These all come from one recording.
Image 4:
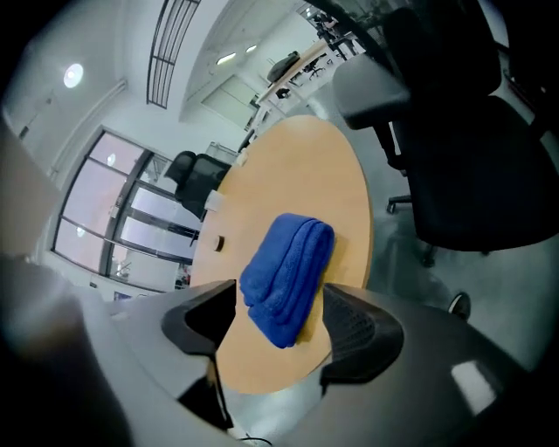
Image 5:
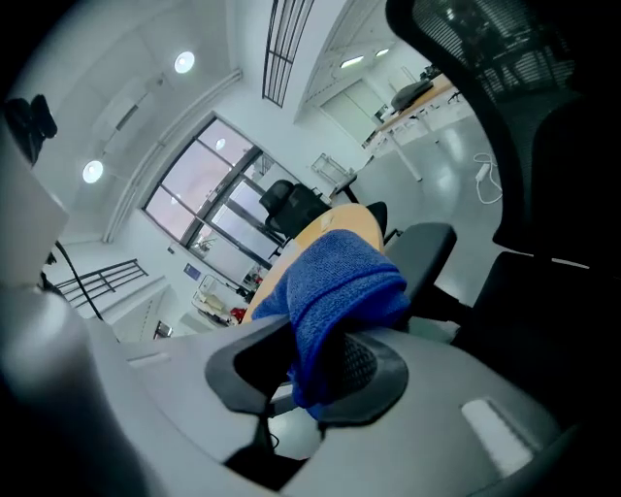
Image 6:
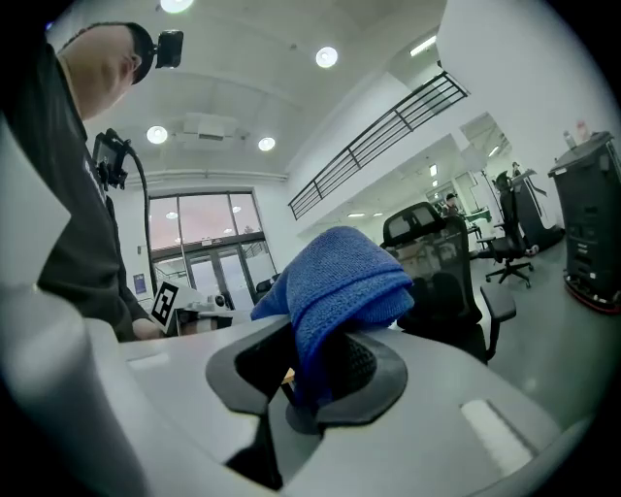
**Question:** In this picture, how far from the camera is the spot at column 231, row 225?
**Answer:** About 14.5 ft.

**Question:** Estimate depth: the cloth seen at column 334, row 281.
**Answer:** About 0.3 ft.

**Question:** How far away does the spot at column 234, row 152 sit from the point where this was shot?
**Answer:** About 14.5 ft.

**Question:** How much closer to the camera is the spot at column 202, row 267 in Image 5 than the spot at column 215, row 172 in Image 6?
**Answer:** 1.7 ft.

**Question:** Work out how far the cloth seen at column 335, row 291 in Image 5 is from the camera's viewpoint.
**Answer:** About 0.3 ft.

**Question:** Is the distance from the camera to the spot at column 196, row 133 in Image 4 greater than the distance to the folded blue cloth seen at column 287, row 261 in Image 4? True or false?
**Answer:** True.

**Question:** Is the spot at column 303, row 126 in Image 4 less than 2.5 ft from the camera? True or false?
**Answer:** True.

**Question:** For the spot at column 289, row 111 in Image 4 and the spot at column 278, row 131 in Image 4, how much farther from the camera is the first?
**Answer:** About 7.3 ft.

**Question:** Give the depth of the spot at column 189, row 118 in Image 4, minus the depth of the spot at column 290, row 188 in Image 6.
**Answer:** -8.4 ft.

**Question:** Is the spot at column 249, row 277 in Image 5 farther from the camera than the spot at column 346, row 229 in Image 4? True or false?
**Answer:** True.

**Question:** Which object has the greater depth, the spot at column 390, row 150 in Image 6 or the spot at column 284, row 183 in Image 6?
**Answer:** The spot at column 284, row 183 in Image 6.

